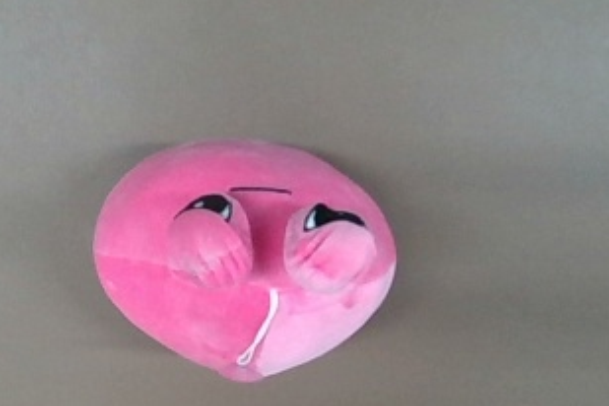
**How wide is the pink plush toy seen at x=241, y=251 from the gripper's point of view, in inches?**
6.7

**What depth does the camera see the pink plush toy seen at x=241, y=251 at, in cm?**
37.5

